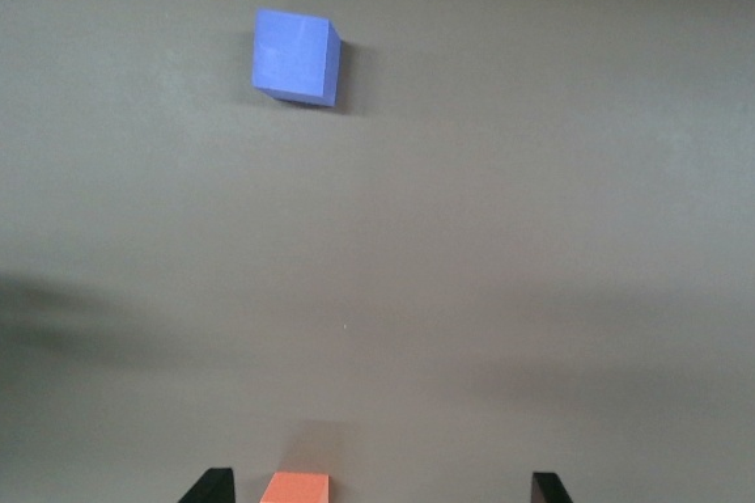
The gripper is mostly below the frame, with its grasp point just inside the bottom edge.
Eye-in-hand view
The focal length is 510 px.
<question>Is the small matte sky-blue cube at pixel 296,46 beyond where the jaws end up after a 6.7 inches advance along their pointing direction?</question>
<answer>Yes.</answer>
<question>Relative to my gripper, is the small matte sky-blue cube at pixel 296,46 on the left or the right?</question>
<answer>Left.</answer>
